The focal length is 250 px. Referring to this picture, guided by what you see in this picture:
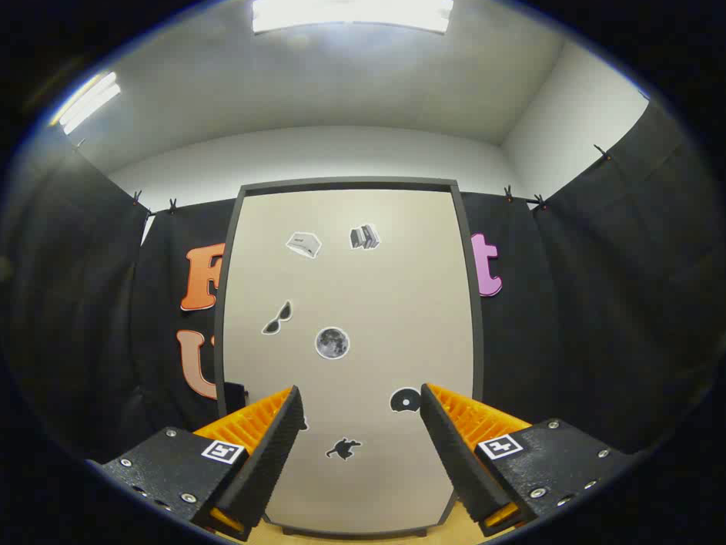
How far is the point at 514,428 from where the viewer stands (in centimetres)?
7.2

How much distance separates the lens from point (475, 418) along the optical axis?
9.0 cm

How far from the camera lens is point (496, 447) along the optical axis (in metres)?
0.06

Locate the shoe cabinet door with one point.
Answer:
[355, 305]

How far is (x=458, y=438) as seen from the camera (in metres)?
0.08

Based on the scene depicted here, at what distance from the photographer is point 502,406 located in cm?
66.0

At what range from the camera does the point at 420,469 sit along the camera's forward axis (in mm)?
235
